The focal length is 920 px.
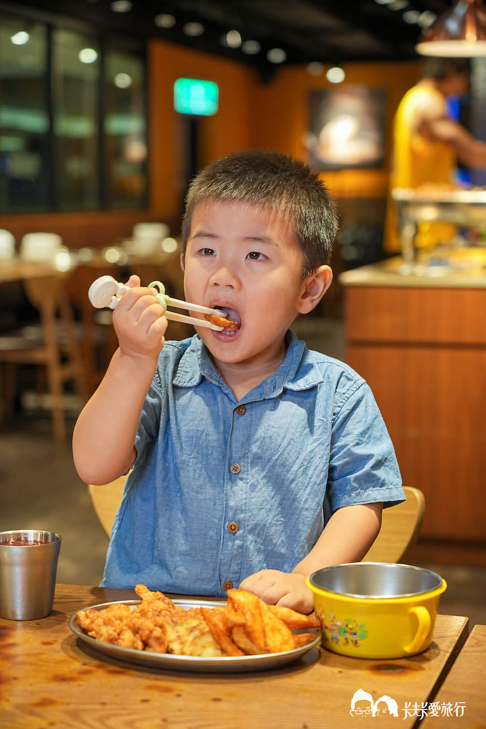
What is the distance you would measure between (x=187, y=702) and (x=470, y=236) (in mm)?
4175

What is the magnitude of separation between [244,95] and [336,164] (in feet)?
5.71

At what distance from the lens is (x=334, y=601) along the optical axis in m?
0.91

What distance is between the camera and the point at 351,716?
0.77m

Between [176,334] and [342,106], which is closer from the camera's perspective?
[176,334]

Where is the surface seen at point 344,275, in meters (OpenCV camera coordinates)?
(0.41, -0.35, 3.67)

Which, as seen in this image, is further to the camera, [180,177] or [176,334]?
[180,177]

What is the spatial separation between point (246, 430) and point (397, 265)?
9.40ft

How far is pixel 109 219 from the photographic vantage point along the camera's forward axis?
984 centimetres

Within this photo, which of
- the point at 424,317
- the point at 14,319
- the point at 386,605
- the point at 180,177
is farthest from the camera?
the point at 180,177

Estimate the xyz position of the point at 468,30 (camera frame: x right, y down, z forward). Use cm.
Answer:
(98, -144, 398)

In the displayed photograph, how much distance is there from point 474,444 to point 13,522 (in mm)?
1918

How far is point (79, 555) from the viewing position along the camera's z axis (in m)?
3.53

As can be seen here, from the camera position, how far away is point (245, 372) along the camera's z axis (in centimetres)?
133

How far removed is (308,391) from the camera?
1.30 m

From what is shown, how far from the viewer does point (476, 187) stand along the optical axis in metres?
4.61

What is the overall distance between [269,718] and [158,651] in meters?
0.15

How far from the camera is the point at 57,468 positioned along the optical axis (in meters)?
4.91

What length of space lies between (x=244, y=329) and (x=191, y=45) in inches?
440

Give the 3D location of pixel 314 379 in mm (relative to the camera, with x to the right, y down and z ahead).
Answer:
(100, 20, 1296)

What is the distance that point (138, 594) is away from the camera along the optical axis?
103 centimetres

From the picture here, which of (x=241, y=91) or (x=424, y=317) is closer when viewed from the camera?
(x=424, y=317)

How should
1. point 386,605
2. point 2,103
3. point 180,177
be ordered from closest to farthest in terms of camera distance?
point 386,605, point 2,103, point 180,177
